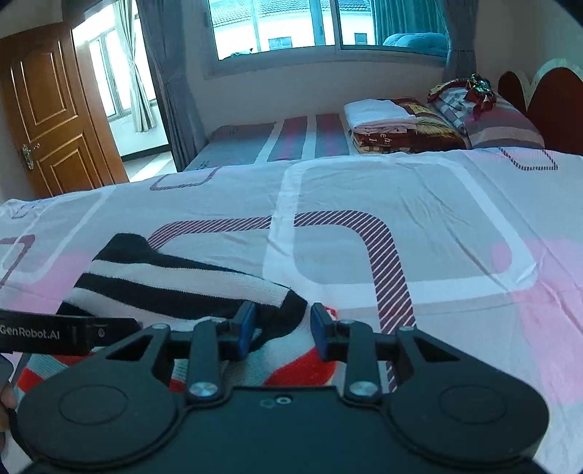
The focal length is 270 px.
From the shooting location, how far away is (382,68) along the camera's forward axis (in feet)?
4.463

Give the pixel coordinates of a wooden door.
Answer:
[54,123]

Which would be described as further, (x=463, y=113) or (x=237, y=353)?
(x=463, y=113)

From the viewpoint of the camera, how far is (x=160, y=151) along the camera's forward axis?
3.044 metres

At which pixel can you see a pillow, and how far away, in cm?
[502,123], 81.2 cm

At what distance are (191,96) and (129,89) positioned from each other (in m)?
2.119

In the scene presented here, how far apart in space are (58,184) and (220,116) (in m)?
1.292

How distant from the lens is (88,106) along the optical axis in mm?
1560

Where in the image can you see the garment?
[175,280]

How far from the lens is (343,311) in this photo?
181mm

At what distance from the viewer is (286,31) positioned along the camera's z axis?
1522mm

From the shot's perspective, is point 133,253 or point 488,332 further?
point 133,253

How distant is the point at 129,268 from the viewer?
194 millimetres

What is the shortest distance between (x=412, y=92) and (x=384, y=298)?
177.1cm

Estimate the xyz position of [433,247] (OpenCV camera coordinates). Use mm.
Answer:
(129, -2, 216)

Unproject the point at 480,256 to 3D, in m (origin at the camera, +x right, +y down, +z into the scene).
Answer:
(0.170, 0.006, 0.196)

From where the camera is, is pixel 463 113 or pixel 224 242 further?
pixel 463 113

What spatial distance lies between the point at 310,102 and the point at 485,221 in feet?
5.283

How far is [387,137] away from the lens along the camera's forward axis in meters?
0.995

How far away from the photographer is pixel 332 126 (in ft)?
4.587
